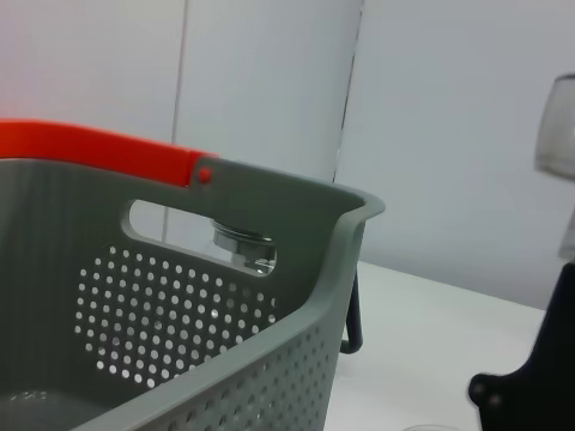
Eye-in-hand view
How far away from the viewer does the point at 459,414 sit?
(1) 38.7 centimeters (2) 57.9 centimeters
2

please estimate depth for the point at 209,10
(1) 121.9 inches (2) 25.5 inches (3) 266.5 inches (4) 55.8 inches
2

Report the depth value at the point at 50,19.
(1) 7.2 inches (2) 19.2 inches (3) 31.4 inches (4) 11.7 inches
2

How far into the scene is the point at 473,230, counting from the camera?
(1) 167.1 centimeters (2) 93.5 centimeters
2

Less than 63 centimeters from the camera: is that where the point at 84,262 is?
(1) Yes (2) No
1

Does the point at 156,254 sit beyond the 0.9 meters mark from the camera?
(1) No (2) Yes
1

